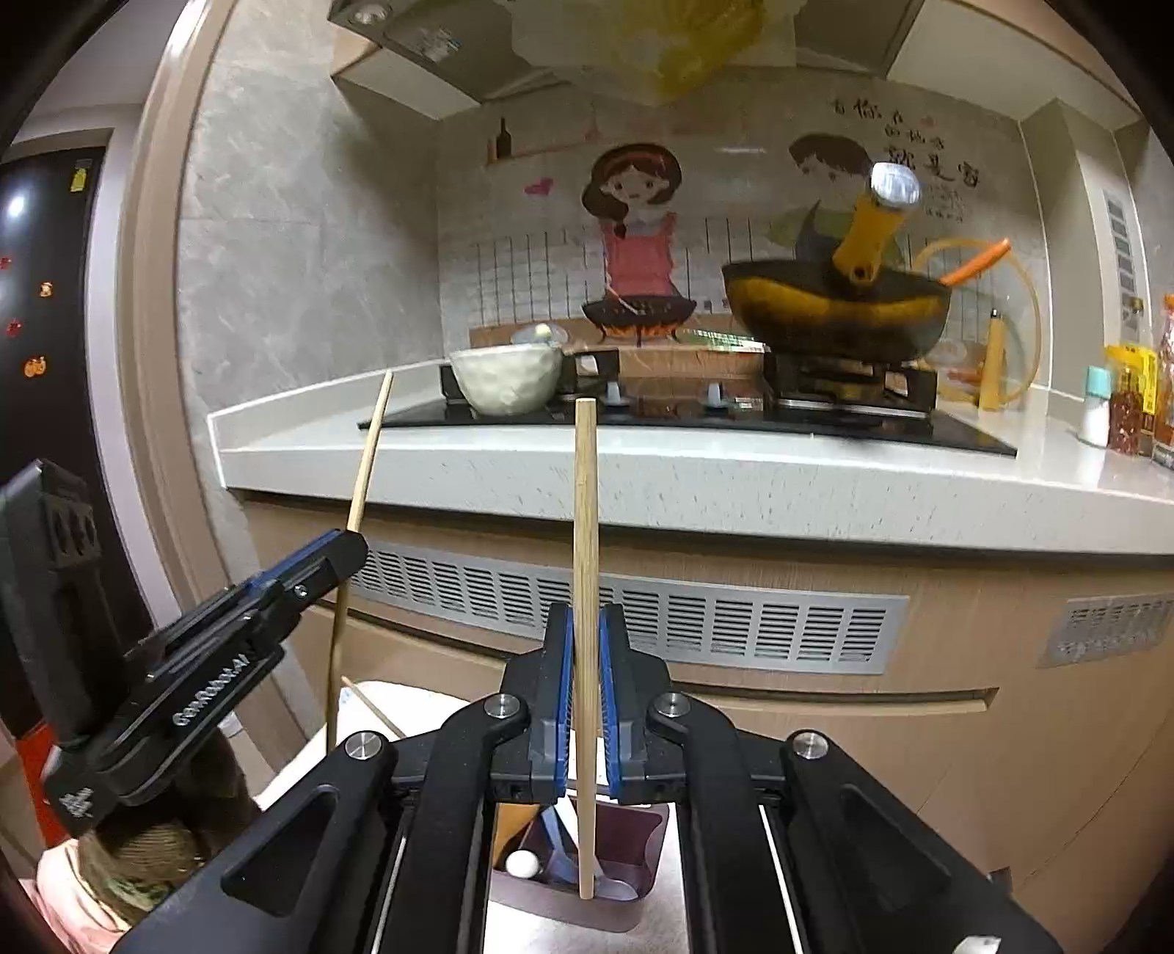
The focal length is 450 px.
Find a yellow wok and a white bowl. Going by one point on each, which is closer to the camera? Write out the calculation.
Yellow wok: pixel (837, 309), depth ≈ 36.7 cm
White bowl: pixel (507, 378), depth ≈ 41.0 cm
Compare the depths: 36.7 < 41.0
Answer: yellow wok
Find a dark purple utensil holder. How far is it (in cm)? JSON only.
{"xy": [646, 843], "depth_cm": 23.7}
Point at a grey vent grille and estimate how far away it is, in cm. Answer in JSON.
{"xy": [734, 624], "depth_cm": 33.7}
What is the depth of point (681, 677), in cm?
37.1
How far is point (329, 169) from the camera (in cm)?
54.0
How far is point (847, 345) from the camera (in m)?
0.392
